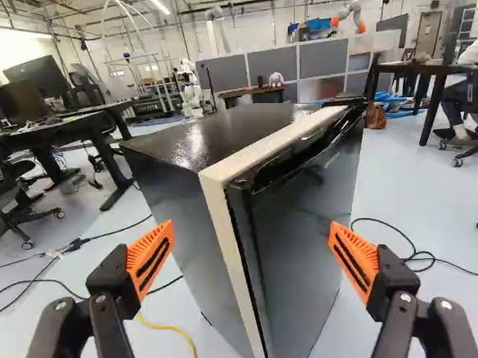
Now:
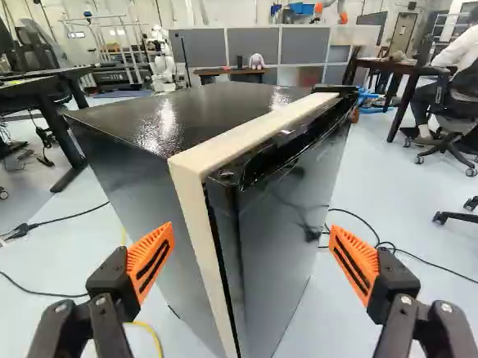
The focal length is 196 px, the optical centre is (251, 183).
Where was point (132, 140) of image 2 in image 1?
[169, 159]
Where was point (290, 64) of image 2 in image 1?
[309, 77]
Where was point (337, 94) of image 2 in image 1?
[346, 106]
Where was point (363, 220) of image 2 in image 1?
[398, 229]
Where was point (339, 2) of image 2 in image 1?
[355, 13]
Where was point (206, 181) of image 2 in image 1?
[227, 187]
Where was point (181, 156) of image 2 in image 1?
[208, 169]
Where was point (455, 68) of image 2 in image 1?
out of view
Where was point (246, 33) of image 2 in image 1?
[265, 54]
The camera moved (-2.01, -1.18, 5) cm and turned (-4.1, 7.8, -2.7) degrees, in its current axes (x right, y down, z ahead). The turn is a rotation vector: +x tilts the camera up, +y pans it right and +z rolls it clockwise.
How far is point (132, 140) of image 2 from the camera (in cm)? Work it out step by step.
In image 1: (169, 159)
Lens distortion: small
Without the rotation = (169, 159) rotated by (4.1, -7.8, 2.7) degrees = (136, 138)
Parallax in x = 136 - 132 = 4 px, too small to triangulate
Depth ≈ 23.5 cm
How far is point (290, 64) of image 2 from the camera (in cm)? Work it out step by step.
In image 1: (309, 77)
Lens distortion: small
Without the rotation = (309, 77) rotated by (4.1, -7.8, 2.7) degrees = (288, 64)
Parallax in x = 288 - 290 = -2 px, too small to triangulate
Depth ≈ 332.7 cm
